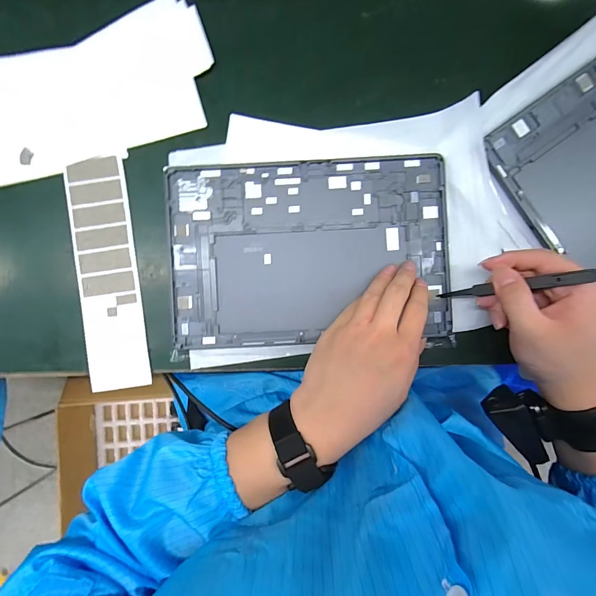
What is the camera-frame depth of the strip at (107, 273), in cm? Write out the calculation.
Opposite edges: (91, 158), (122, 388)
Real size across the view ≈ 22.0 cm
Size in pixels = √((122 − 91)² + (388 − 158)²) = 232 px
Focal length ≈ 350 px
Depth = focal length × real size / size in pixels = 350 × 22.0 / 232 = 33.2 cm
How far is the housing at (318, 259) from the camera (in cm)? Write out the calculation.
Opposite edges: (172, 259), (448, 245)
Real size across the view ≈ 25.6 cm
Size in pixels = √((448 − 172)² + (259 − 245)²) = 276 px
Depth = focal length × real size / size in pixels = 350 × 25.6 / 276 = 32.5 cm
